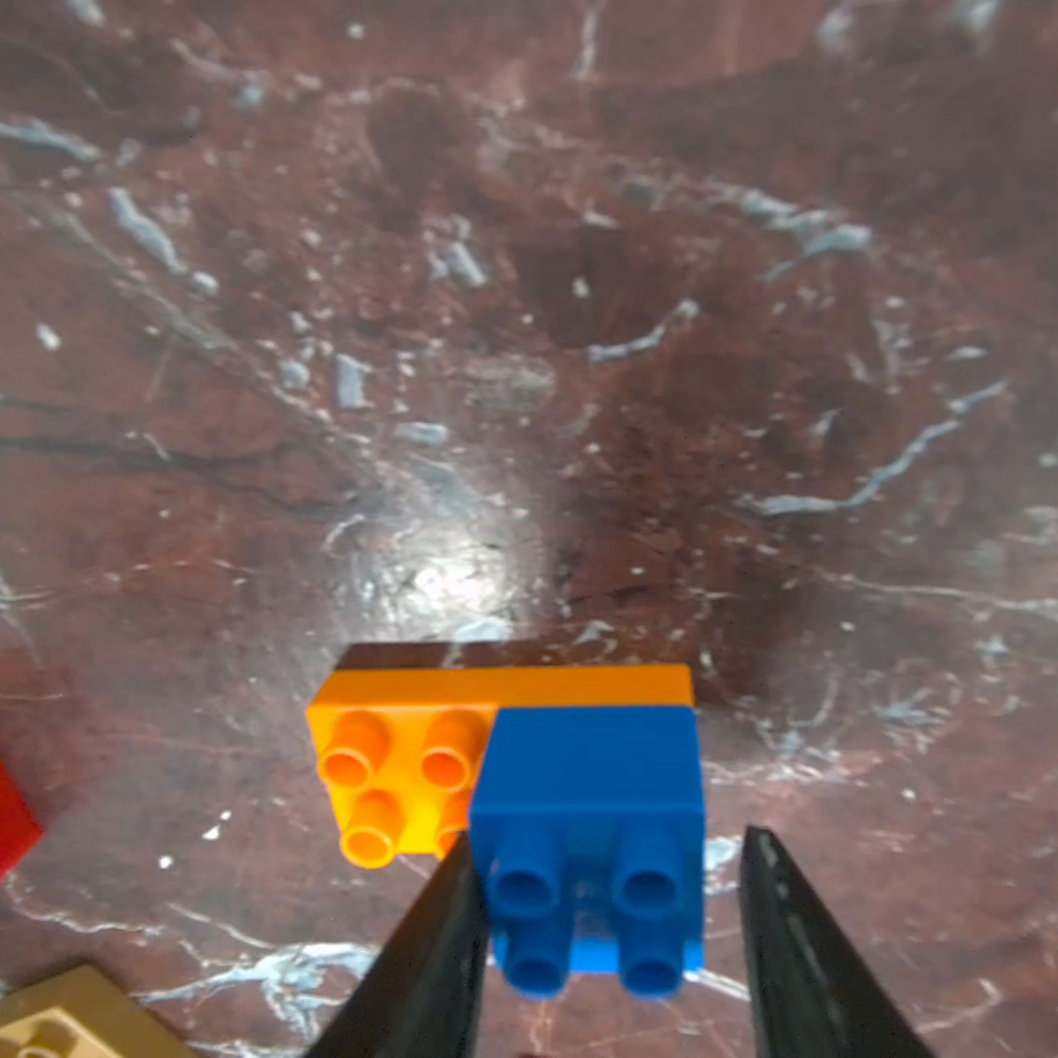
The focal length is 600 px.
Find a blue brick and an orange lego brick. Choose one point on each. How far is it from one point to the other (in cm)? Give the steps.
Blue brick: at (588, 795), depth ≈ 8.1 cm
Orange lego brick: at (400, 725), depth ≈ 9.9 cm
Offset in the image plane ≈ 3.2 cm
Depth offset = 9.9 - 8.1 = 1.8 cm
Total distance = √(offset in the image plane² + depth offset²) = √(3.2² + 1.8²) = 3.7 cm
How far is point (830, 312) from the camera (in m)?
0.081
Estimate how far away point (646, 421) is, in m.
0.088
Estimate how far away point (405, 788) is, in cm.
10.2
